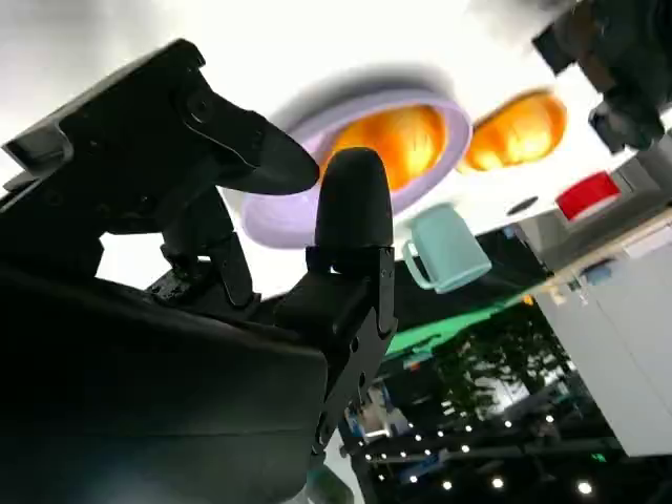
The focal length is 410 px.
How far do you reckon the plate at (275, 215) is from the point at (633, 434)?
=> 279.5 cm
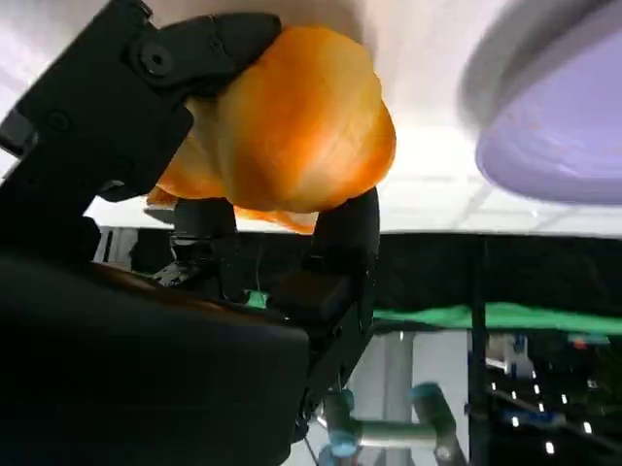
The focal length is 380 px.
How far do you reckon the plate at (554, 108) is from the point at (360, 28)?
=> 9.4 cm
